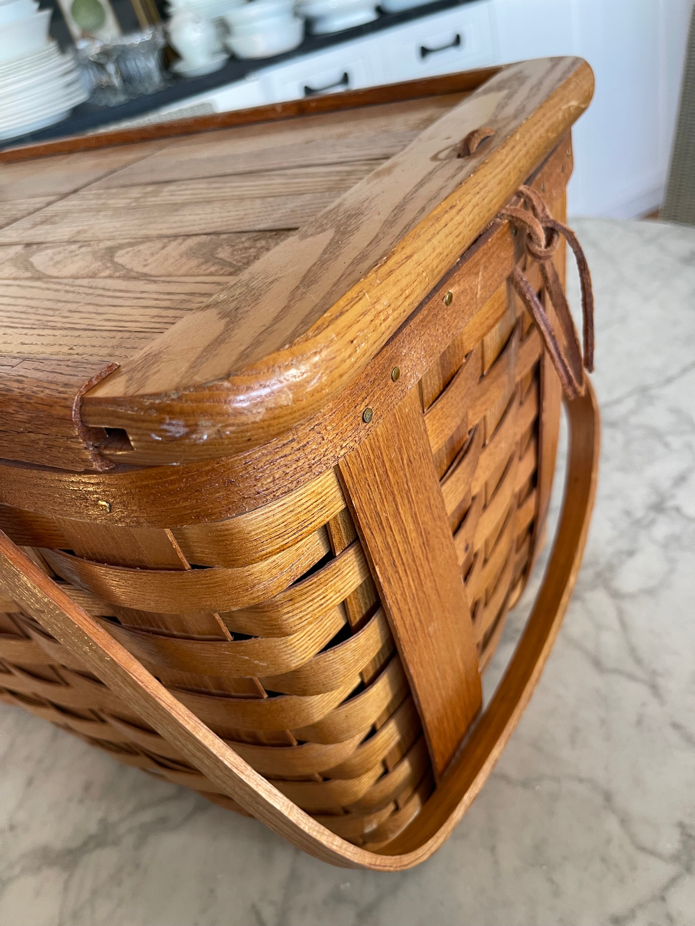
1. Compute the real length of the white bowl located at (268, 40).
About 0.16 metres, I think.
